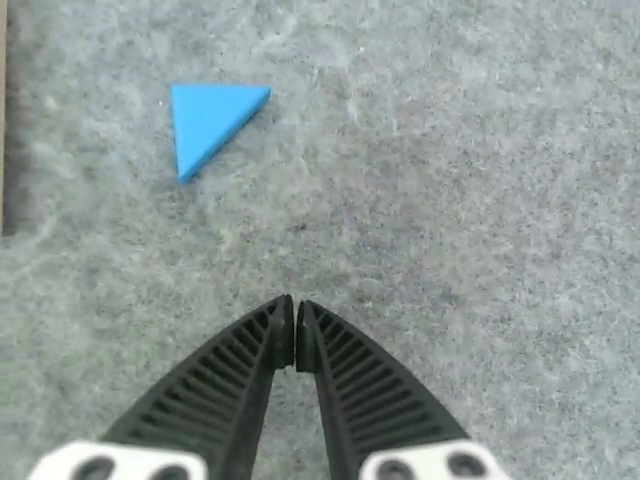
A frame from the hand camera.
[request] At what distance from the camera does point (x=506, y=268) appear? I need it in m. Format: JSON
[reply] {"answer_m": 0.192}
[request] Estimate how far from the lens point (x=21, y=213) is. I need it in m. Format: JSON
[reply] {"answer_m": 0.145}
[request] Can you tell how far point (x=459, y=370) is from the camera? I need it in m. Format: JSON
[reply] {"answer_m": 0.176}
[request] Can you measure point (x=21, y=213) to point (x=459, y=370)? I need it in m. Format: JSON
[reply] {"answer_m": 0.163}
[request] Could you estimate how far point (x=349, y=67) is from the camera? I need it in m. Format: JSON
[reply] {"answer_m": 0.190}
